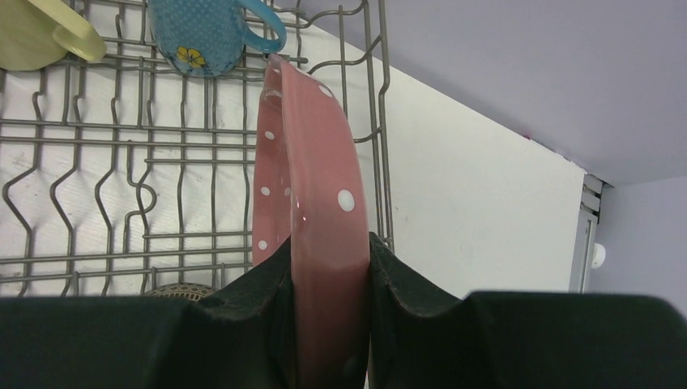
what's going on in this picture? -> a gripper with dark fingers is holding a piece of dotted dishware over a wire dish rack that has a couple of mugs in it.
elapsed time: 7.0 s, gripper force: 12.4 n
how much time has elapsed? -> 7.0 s
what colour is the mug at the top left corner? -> pale yellow
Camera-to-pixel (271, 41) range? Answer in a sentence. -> Pixel (271, 41) lies at roughly 0.336 m from the camera.
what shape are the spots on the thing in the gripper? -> they're round dots.
